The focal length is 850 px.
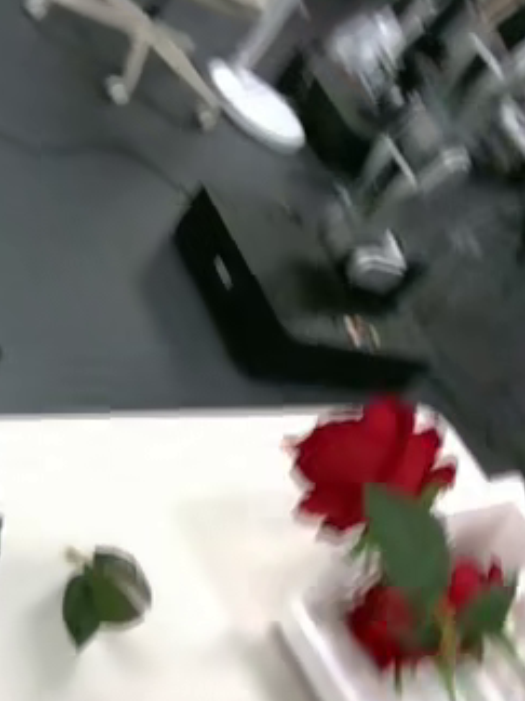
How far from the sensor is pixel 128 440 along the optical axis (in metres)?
0.679

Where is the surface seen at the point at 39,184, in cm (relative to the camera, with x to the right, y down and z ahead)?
(-60.7, -44.2, 242.2)

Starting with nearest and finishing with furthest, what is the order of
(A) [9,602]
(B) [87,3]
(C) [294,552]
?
(A) [9,602], (C) [294,552], (B) [87,3]

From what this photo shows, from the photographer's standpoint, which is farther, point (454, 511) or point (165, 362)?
point (165, 362)

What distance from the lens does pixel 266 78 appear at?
4130mm

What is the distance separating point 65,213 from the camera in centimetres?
240.1

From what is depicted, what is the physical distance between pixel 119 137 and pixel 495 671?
97.54 inches

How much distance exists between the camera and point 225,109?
11.777ft

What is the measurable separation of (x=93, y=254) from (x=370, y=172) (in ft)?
2.696

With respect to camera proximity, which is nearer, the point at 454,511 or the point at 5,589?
the point at 5,589

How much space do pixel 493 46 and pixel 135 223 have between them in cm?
108.6

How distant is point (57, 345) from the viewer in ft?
6.532

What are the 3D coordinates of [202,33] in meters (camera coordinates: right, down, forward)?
(-0.262, -1.364, 3.955)

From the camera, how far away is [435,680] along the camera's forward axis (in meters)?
0.679

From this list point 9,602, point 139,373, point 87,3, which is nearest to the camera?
point 9,602

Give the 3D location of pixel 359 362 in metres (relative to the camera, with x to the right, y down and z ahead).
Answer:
(0.289, 0.042, 2.536)

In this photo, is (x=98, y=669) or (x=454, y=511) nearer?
(x=98, y=669)

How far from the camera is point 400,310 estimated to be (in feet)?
9.338

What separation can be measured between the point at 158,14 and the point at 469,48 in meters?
1.461

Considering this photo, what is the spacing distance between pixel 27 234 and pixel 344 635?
69.96 inches

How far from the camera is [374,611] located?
0.638m

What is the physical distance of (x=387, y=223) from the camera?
8.524 ft

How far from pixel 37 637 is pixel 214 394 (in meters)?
1.727
